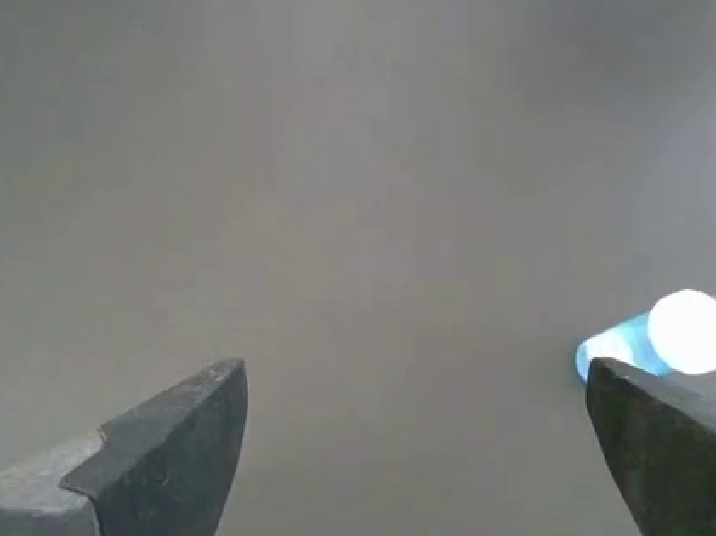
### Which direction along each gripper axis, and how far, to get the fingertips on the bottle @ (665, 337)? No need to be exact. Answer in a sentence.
Move 9 centimetres to the right, 2 centimetres down and 7 centimetres forward.

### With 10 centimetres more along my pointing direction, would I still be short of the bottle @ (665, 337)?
no

